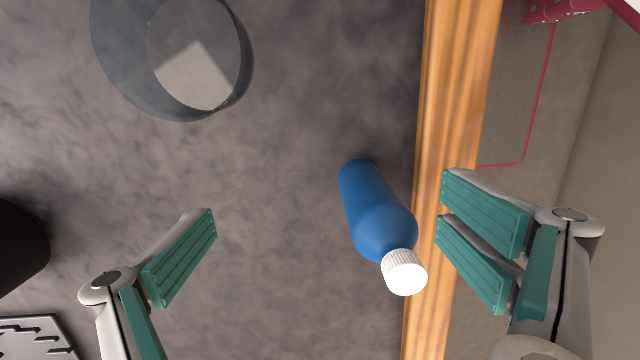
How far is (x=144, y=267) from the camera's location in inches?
3.45

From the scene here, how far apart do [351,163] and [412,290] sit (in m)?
0.20

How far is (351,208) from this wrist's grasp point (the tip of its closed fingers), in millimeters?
124

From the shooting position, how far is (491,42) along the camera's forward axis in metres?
0.28

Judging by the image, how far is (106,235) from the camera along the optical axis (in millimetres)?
408

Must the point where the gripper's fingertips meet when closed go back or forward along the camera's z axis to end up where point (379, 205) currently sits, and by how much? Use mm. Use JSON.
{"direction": "forward", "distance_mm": 88}

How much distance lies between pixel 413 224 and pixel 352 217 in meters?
0.06

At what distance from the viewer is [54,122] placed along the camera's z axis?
34.3cm

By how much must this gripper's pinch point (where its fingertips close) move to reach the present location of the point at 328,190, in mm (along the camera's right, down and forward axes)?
(11, -2, 256)

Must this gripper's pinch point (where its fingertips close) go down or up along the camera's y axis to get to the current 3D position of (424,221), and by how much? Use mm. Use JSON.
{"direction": "down", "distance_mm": 45}

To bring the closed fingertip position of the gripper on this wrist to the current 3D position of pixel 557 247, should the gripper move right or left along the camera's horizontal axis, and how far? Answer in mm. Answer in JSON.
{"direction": "right", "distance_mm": 57}

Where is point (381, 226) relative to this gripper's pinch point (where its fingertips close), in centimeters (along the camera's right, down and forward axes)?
(5.0, 2.1, 7.6)

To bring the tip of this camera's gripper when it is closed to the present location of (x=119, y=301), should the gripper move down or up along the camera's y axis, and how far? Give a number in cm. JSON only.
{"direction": "down", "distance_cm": 1.7}

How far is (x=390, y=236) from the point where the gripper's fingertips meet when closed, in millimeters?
92

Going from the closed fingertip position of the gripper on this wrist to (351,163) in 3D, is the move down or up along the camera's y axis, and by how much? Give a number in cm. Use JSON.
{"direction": "up", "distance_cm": 4.3}

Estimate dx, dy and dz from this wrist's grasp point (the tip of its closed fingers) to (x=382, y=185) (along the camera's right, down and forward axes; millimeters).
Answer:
(65, -13, 132)

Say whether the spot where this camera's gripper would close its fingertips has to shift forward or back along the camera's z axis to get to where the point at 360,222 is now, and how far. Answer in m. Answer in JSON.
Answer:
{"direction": "forward", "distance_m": 0.089}

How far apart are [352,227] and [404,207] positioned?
0.168ft

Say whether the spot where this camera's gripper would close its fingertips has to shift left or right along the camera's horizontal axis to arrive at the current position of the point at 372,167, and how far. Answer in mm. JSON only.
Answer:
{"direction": "right", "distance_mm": 69}

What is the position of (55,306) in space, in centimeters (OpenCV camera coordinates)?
(-51.1, 24.4, 46.2)
